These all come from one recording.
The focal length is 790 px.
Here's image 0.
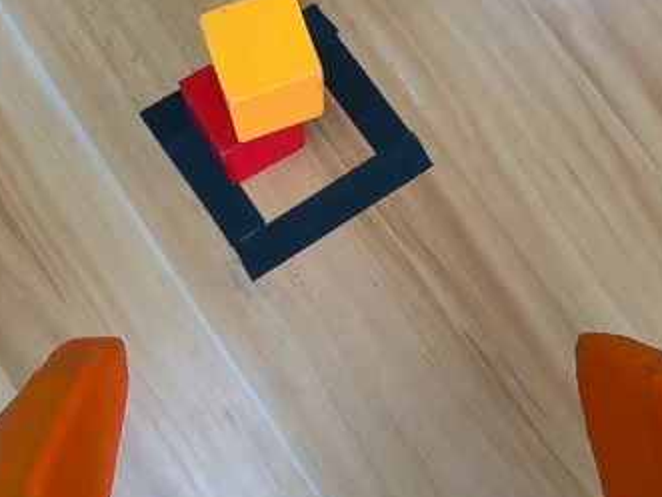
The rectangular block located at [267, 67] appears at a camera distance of 305 millimetres.
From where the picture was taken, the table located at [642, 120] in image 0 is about 384 millimetres away.
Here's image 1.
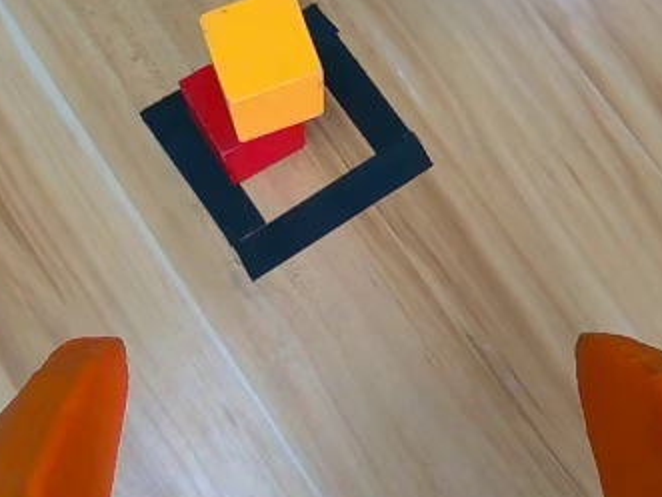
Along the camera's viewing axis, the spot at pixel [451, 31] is 397 millimetres out.
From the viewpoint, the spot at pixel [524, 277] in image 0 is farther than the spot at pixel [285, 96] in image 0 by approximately 53 millimetres.
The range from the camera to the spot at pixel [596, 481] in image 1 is 343 millimetres.
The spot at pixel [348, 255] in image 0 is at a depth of 370 millimetres.
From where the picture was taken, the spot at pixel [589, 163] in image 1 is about 379 millimetres away.
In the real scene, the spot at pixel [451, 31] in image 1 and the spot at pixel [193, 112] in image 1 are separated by 133 millimetres, point to point.
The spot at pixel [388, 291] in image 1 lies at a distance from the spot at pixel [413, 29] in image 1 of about 133 millimetres.
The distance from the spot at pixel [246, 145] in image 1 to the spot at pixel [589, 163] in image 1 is 162 millimetres.
